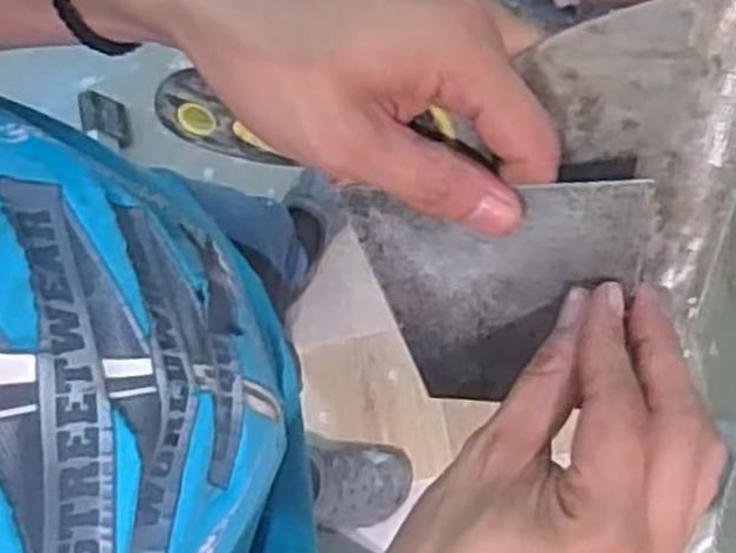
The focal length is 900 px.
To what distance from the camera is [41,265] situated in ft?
1.033

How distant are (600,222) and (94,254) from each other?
0.590 ft

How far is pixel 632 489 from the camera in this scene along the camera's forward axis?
0.862 ft

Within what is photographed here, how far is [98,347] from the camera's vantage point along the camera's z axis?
1.042 feet

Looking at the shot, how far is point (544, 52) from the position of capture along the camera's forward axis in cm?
29.4

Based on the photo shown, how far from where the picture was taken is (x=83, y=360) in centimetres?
30.9

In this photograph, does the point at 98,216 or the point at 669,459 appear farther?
the point at 98,216

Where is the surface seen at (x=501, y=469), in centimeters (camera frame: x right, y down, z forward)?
(4.2, 6.1, 28.7)

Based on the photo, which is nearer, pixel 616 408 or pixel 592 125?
pixel 616 408

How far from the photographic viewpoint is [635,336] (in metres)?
0.302

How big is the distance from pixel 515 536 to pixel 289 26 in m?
0.165

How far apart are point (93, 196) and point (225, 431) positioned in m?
0.109

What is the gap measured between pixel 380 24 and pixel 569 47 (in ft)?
0.216

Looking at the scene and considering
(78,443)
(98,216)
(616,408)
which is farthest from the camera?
(98,216)

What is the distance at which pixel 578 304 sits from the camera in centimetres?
30.9

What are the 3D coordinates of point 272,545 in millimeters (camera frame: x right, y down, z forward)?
(-48, 135, 458)

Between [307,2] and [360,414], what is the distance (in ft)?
3.997

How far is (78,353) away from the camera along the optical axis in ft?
1.012

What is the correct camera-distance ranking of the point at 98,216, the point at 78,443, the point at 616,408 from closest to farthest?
the point at 616,408, the point at 78,443, the point at 98,216

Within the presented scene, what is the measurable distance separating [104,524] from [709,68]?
0.247 metres

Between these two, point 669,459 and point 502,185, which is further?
point 502,185

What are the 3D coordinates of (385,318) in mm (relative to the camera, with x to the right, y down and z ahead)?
(29, 67, 1462)

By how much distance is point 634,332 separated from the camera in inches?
11.94
